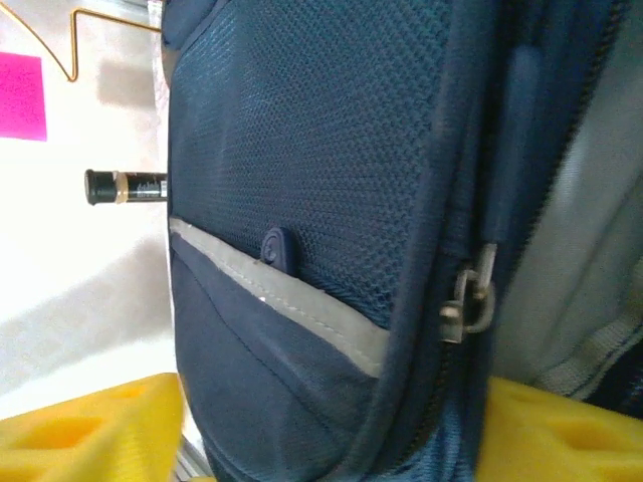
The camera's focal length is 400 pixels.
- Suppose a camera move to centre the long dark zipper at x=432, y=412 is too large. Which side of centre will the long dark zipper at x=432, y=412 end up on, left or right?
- left
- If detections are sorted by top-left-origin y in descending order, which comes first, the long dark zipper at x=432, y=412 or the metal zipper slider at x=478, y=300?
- the long dark zipper
